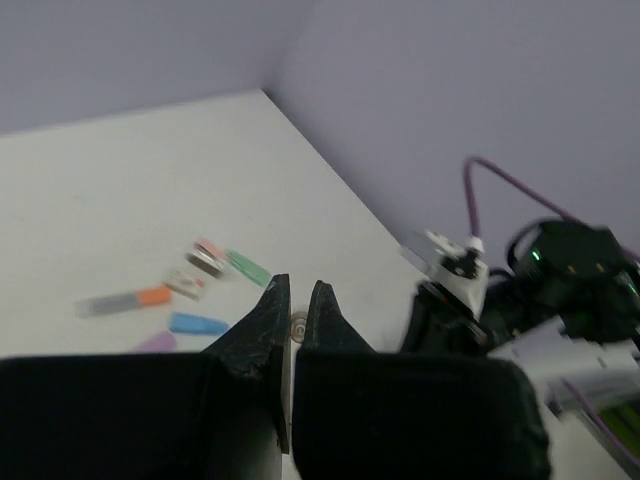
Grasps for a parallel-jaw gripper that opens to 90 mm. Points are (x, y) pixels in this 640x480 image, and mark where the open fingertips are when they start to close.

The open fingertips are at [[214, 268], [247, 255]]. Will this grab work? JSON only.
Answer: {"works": false, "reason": "finger_hits_object"}

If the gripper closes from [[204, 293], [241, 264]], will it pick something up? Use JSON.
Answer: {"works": false, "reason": "slips"}

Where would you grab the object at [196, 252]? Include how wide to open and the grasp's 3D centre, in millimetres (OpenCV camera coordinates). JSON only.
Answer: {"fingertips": [[178, 253], [227, 267]], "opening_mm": 80, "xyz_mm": [-186, 27, 626]}

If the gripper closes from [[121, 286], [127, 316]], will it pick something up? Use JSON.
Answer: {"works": true}

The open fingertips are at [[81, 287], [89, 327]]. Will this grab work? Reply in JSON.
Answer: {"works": false, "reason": "off_balance"}

